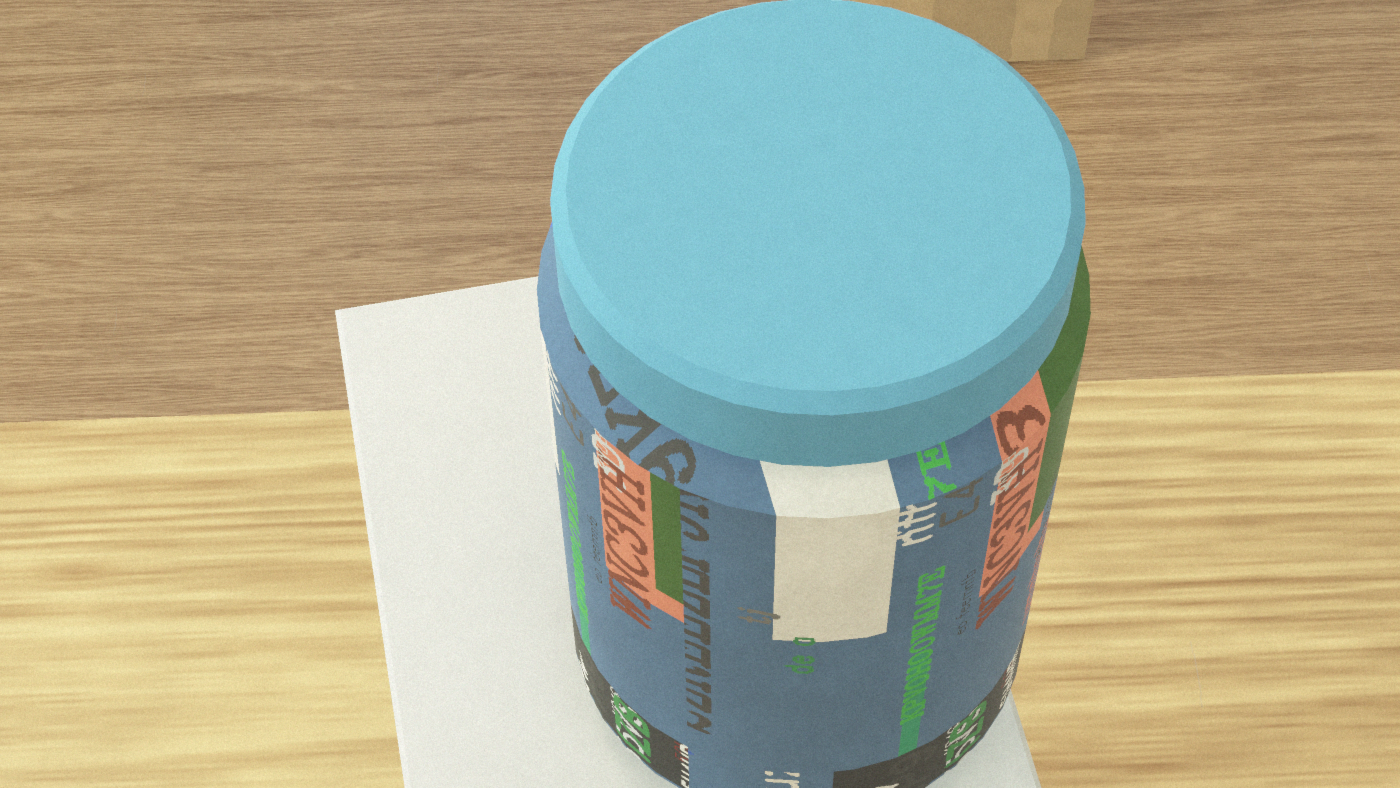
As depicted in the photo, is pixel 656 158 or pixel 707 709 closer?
pixel 656 158

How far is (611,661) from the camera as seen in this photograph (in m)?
0.349

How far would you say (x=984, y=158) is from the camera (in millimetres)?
296

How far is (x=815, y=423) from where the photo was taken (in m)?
0.278

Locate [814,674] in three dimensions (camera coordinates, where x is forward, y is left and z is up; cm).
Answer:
(32.3, -1.5, -3.8)

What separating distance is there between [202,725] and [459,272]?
1.033 m

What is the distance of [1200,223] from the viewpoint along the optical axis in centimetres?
173.6

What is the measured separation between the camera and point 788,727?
1.104 feet

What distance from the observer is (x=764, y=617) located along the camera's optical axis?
311 millimetres

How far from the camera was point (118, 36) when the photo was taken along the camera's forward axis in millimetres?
1851

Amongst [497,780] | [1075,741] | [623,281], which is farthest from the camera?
[1075,741]

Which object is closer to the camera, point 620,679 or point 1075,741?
point 620,679

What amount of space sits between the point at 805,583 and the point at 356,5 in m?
1.622

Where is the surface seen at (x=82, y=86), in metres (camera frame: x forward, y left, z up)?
(1.822, 0.469, 0.234)

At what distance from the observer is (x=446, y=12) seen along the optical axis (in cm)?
186.2

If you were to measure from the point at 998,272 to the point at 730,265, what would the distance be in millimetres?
32

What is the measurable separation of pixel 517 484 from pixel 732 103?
0.392 ft

